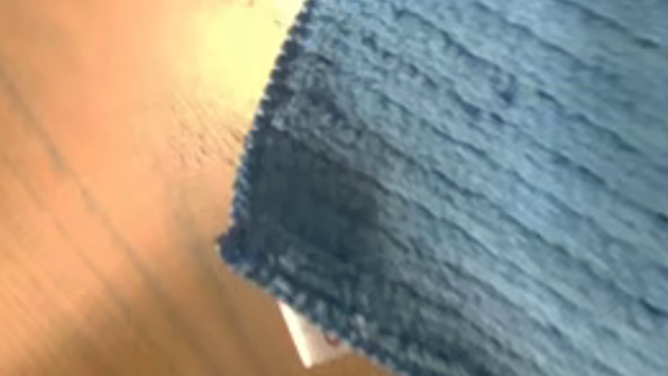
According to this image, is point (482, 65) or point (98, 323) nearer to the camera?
point (482, 65)

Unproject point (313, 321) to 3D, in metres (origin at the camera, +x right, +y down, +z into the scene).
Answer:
(-0.005, 0.026, 0.167)

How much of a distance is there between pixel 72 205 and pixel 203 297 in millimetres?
40

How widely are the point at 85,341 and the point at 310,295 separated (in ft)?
0.267

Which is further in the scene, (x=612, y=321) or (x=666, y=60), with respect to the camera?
(x=612, y=321)

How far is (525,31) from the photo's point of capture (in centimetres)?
13.2

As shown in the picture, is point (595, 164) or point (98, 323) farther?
point (98, 323)

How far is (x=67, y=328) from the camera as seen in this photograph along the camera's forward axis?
8.51 inches

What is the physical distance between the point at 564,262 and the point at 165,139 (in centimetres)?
8.2

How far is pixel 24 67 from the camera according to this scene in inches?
7.22

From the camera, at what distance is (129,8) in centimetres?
16.4

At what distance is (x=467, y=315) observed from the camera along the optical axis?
0.514 ft

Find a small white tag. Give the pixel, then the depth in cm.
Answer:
(300, 336), 17.7 cm

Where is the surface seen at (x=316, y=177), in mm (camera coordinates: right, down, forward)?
(-4, -2, 158)

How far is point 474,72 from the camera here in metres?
0.138

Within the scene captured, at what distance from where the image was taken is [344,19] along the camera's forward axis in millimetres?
144

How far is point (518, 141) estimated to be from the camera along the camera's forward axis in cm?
14.0

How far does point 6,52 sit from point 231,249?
0.072 meters
